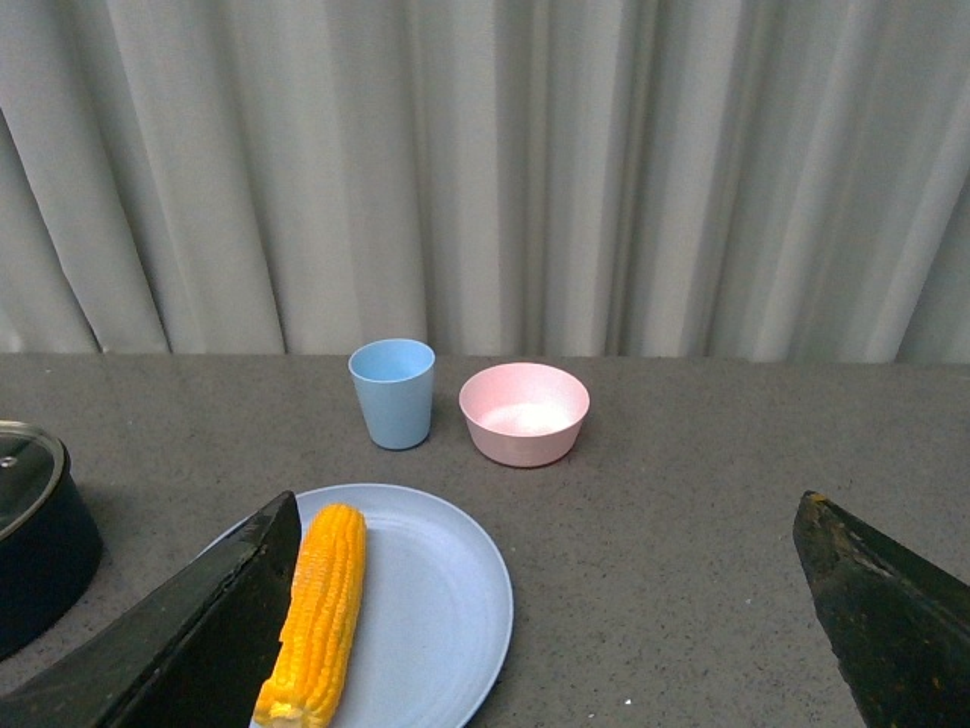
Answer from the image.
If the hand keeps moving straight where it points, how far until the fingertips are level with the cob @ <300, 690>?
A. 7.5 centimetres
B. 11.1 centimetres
B
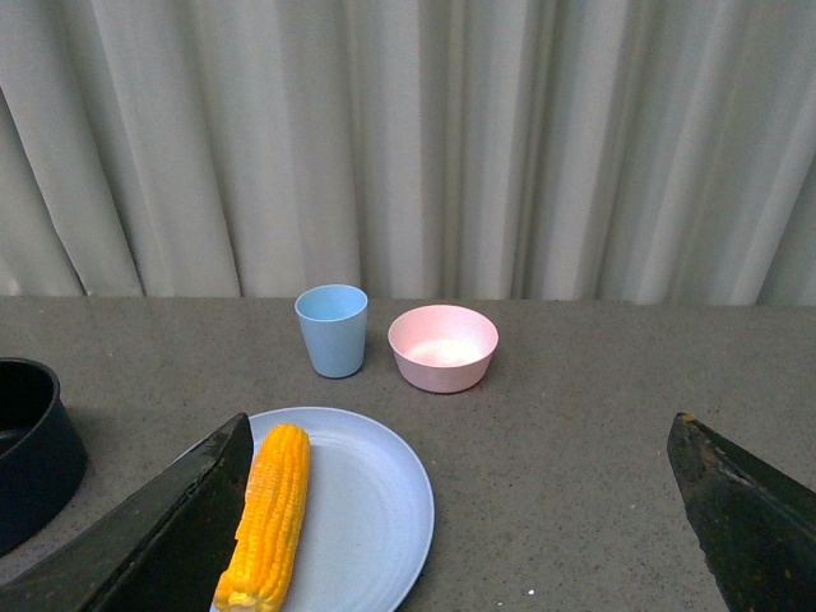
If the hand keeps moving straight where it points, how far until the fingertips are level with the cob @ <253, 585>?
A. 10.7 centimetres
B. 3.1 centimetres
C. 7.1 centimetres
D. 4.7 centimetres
A
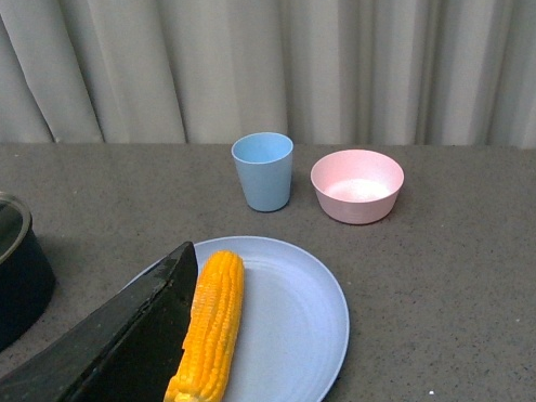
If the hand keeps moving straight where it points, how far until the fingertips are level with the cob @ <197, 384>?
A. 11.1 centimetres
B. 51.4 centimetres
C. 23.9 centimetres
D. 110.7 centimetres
A
